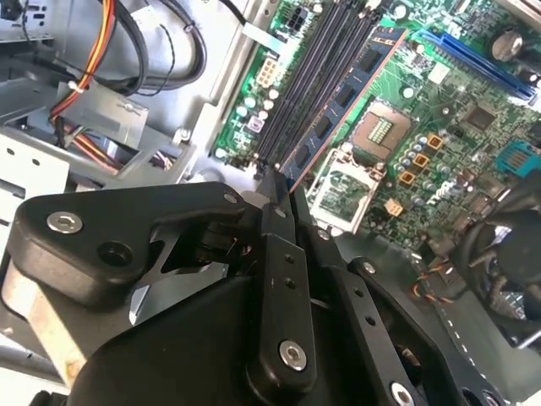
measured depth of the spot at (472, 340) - 25.2 cm
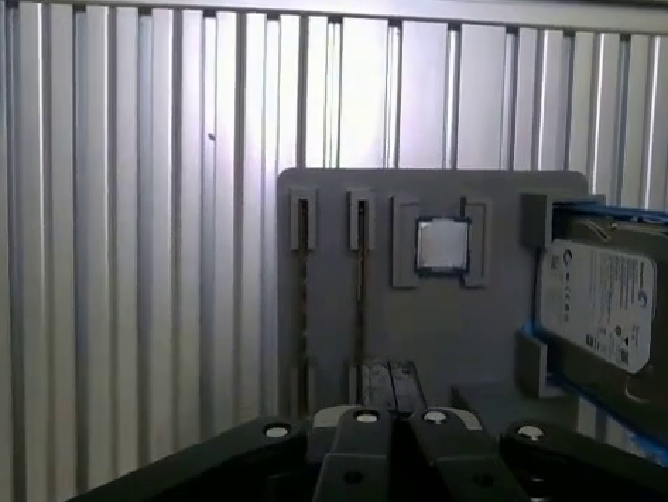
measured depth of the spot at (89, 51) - 34.4 cm
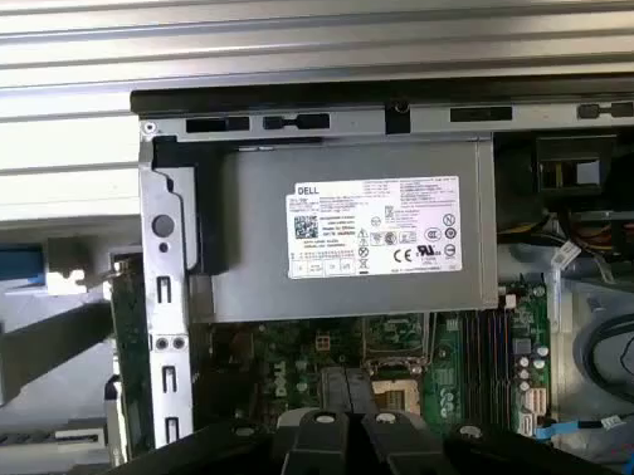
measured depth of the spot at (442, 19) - 37.6 cm
